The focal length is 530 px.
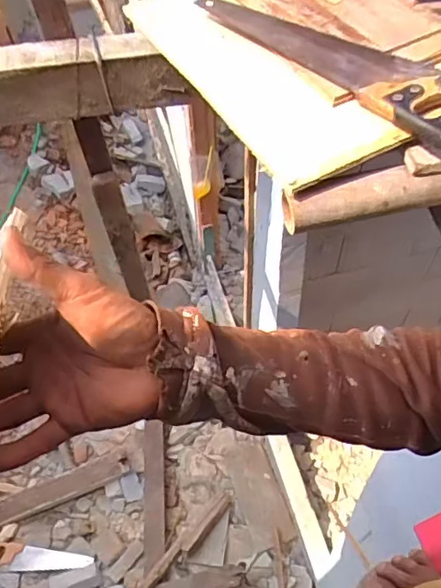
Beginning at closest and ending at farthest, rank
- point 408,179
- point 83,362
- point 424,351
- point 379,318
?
point 83,362 → point 424,351 → point 408,179 → point 379,318

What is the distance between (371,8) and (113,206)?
73.2 cm

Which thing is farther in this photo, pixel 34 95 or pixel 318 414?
pixel 34 95

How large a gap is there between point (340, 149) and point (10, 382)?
80.2 centimetres

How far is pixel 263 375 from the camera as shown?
34.4 centimetres

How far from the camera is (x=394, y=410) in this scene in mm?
359

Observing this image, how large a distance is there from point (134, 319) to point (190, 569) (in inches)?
82.33

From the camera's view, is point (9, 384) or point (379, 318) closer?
point (9, 384)

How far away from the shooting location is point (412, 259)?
6.561 ft

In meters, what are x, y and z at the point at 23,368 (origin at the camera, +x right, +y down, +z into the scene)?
(-0.130, 0.049, 0.351)

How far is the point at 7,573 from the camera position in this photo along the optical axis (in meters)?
2.176

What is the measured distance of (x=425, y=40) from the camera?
0.767m

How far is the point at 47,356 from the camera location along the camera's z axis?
343mm

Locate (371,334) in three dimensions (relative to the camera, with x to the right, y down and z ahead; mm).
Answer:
(110, 30, 386)

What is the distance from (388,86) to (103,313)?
0.560 m

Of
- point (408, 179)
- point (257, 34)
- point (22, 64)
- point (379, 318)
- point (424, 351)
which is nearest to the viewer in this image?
point (424, 351)

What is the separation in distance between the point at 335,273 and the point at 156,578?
136.2 cm

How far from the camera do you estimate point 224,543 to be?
2.200 meters

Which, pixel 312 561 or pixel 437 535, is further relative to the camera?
pixel 312 561

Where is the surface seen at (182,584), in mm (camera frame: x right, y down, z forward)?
(-148, 1134, 1986)

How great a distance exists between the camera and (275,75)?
808mm

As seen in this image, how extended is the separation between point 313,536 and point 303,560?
0.108m

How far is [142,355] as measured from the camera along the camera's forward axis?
315 mm
